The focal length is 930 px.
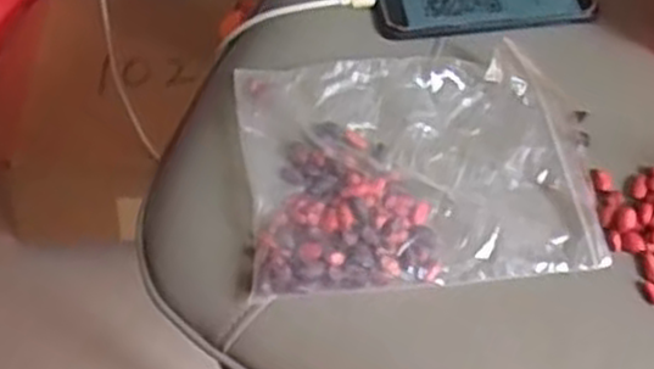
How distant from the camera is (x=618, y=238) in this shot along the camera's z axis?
0.481m

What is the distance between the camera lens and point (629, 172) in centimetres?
50.4

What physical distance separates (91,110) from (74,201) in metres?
0.096

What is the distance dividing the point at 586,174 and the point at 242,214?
0.187m

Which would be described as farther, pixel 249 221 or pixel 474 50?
pixel 474 50

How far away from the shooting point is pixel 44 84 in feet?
3.289

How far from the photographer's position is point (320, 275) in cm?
47.4

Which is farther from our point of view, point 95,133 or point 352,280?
point 95,133

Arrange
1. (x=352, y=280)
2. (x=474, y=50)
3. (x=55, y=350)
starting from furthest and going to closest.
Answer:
(x=55, y=350), (x=474, y=50), (x=352, y=280)

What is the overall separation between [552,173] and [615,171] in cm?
3.6

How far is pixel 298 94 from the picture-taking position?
53.2cm

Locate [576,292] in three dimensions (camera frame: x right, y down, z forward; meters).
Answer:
(0.128, 0.056, 0.468)

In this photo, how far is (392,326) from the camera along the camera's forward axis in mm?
479

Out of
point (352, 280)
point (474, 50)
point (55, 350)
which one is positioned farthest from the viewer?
point (55, 350)

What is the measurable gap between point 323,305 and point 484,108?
149 millimetres

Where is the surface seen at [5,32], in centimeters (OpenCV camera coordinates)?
(-36.2, -17.3, 109.4)

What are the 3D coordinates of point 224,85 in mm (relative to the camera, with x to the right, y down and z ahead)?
(-57, -56, 540)

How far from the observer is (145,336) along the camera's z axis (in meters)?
0.938

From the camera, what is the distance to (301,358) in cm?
48.5

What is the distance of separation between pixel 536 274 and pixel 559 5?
0.611ft

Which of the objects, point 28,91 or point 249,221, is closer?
point 249,221

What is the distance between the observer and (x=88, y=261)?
3.166 feet

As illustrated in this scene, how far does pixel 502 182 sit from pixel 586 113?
0.226 ft
